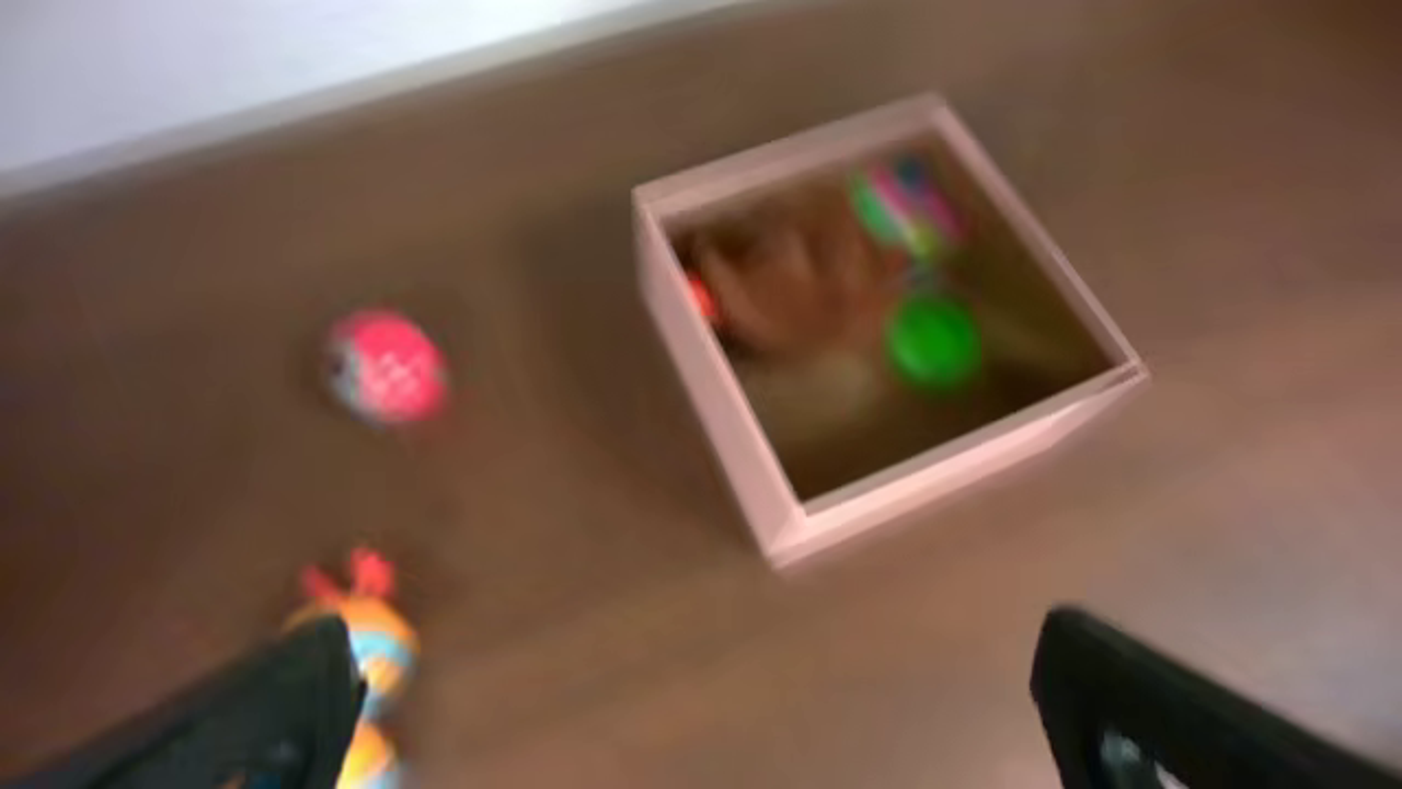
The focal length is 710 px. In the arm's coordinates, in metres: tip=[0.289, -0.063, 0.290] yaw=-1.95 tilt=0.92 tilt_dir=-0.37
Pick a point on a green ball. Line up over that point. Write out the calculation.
Green ball: pixel (932, 332)
Going straight down, the gripper lands at: (705, 722)
Gap right in the picture ≈ 0.137 m
Gap up in the picture ≈ 0.220 m
Picture right, in the arm's axes = (cos(yaw), sin(yaw)) = (cos(-1.95), sin(-1.95)) = (-0.370, -0.929)
Picture up, in the arm's axes = (-sin(yaw), cos(yaw)) = (0.929, -0.370)
Move = gap right * picture right + gap up * picture up = 0.137 * (-0.370, -0.929) + 0.220 * (0.929, -0.370) = (0.154, -0.209) m
New position = tip + move = (0.289, -0.063) + (0.154, -0.209) = (0.443, -0.272) m
Length of the move = sqrt(0.154^2 + (-0.209)^2) = 0.260 m
Lined up already (within 0.02 m)? 0.260 >= 0.02, so no
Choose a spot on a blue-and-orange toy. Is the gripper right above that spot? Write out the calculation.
Blue-and-orange toy: pixel (382, 634)
Going straight down, the gripper lands at: (705, 722)
Gap right in the picture ≈ -0.159 m
Gap up in the picture ≈ 0.036 m
Picture right, in the arm's axes = (cos(yaw), sin(yaw)) = (cos(-1.95), sin(-1.95)) = (-0.370, -0.929)
Picture up, in the arm's axes = (-sin(yaw), cos(yaw)) = (0.929, -0.370)
Move = gap right * picture right + gap up * picture up = -0.159 * (-0.370, -0.929) + 0.036 * (0.929, -0.370) = (0.092, 0.134) m
New position = tip + move = (0.289, -0.063) + (0.092, 0.134) = (0.381, 0.071) m
Length of the move = sqrt(0.092^2 + 0.134^2) = 0.163 m
Lined up (within 0.02 m)? 0.163 >= 0.02, so no
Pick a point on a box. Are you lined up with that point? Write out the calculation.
Box: pixel (844, 450)
Going straight down, the gripper lands at: (705, 722)
Gap right in the picture ≈ 0.081 m
Gap up in the picture ≈ 0.150 m
Picture right, in the arm's axes = (cos(yaw), sin(yaw)) = (cos(-1.95), sin(-1.95)) = (-0.370, -0.929)
Picture up, in the arm's axes = (-sin(yaw), cos(yaw)) = (0.929, -0.370)
Move = gap right * picture right + gap up * picture up = 0.081 * (-0.370, -0.929) + 0.150 * (0.929, -0.370) = (0.109, -0.131) m
New position = tip + move = (0.289, -0.063) + (0.109, -0.131) = (0.398, -0.194) m
Length of the move = sqrt(0.109^2 + (-0.131)^2) = 0.170 m
Lined up (within 0.02 m)? 0.170 >= 0.02, so no
